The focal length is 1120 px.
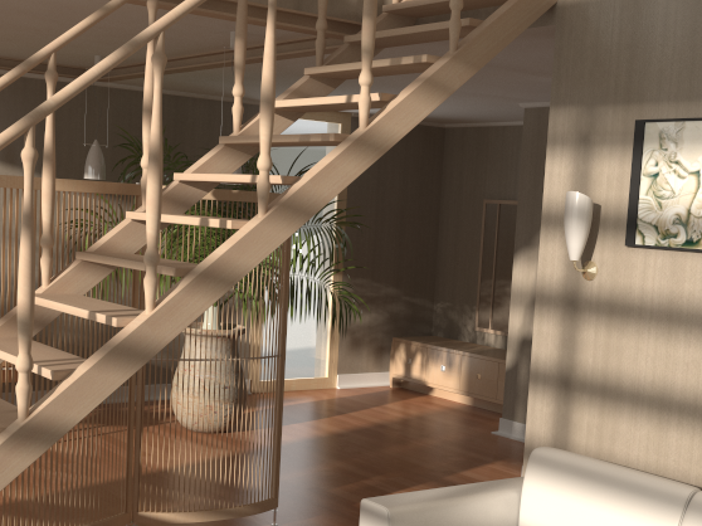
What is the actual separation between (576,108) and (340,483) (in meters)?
2.80

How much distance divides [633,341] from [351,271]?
18.4 ft

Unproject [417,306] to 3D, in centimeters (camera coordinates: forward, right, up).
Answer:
(1030, 61, -40)

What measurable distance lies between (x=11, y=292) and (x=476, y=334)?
4.04m

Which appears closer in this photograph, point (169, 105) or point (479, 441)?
point (479, 441)

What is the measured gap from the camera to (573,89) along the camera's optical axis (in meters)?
4.63

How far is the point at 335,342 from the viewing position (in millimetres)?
9786

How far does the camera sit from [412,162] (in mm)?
10140

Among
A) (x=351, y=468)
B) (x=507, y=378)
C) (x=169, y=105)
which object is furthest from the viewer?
(x=169, y=105)

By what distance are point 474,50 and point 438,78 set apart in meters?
0.22

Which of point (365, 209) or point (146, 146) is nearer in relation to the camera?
point (146, 146)

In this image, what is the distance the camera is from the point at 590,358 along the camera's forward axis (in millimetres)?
4508

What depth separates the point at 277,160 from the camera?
30.6ft

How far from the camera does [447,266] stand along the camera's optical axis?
10.3 metres

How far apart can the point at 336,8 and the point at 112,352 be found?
7.80 feet

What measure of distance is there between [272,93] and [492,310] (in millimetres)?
6109

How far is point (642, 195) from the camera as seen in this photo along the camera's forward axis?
14.1 feet

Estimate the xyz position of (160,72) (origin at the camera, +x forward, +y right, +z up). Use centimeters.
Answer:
(369, -62, 62)

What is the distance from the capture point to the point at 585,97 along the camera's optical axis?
4.57m

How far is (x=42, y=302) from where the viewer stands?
4.24 m

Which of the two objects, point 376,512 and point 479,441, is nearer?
point 376,512

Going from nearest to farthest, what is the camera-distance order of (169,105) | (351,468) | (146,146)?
(146,146), (351,468), (169,105)

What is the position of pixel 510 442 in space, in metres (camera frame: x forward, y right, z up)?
(7.86, 1.13, -1.28)
